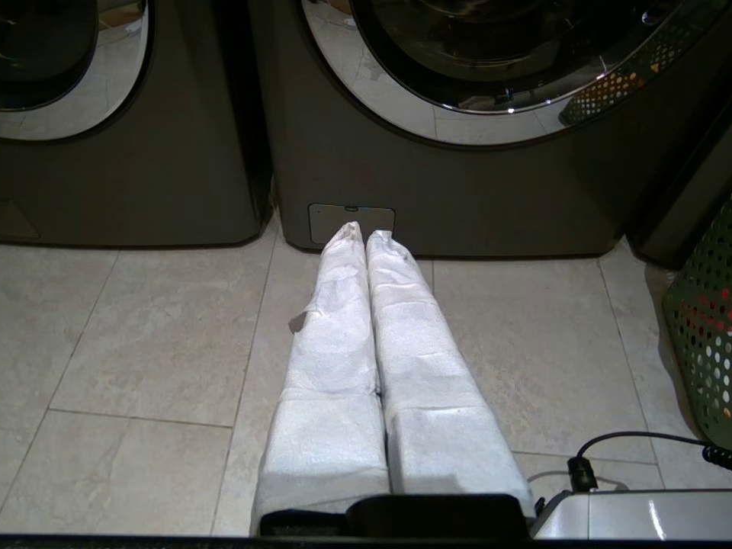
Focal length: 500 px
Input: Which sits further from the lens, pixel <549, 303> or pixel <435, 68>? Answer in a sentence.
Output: Out of pixel <435, 68> and pixel <549, 303>, the one further from the camera is pixel <549, 303>.
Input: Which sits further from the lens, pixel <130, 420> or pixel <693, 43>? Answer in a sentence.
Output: Out of pixel <693, 43> and pixel <130, 420>, the one further from the camera is pixel <130, 420>.
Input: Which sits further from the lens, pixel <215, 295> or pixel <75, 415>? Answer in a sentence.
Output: Out of pixel <75, 415> and pixel <215, 295>, the one further from the camera is pixel <215, 295>.
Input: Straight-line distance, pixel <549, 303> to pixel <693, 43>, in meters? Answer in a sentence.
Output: The straight-line distance between pixel <549, 303> and pixel <693, 43> is 0.465 m.
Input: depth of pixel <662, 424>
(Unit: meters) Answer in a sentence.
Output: The camera is separated from pixel <662, 424> by 0.839 m.
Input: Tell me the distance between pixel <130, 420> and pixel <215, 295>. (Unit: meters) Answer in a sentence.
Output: distance from pixel <130, 420> to pixel <215, 295> is roughly 0.280 m
